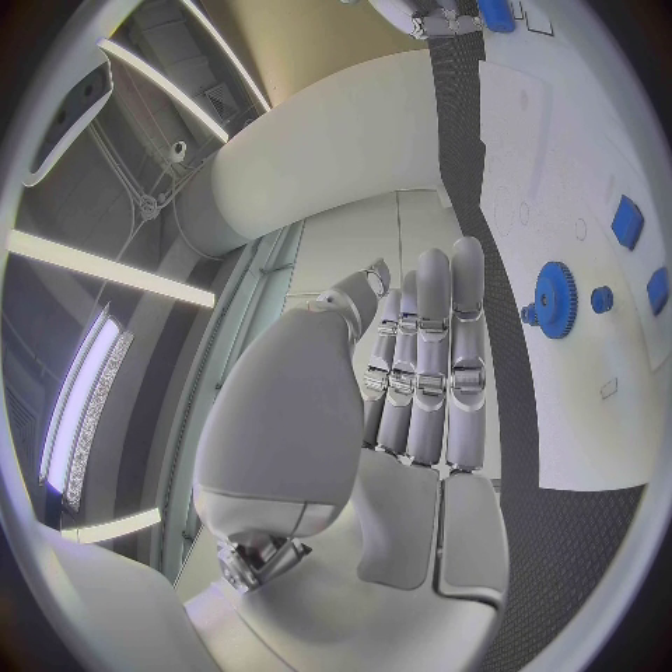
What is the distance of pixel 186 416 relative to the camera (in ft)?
4.514

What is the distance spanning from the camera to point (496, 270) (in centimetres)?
25.1

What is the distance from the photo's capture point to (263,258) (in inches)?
86.29

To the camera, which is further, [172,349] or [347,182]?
[172,349]

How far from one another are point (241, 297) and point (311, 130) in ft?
5.171

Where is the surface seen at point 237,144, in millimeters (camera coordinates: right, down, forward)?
(-705, -1064, 943)

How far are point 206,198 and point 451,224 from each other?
1.867 m

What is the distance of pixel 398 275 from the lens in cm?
108.2

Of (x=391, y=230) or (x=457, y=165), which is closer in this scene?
(x=457, y=165)

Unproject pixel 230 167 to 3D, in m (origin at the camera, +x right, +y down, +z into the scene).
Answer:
(-0.780, -0.974, 1.020)

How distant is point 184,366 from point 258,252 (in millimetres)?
1331

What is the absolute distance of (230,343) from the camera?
1.840m

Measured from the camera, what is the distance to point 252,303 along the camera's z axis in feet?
6.771

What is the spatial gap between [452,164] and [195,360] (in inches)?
77.21

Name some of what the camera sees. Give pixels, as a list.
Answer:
- gear (555, 298)

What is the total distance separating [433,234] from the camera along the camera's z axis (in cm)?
108.1

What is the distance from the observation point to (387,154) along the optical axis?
2.800 ft

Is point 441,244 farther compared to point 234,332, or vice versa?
point 234,332
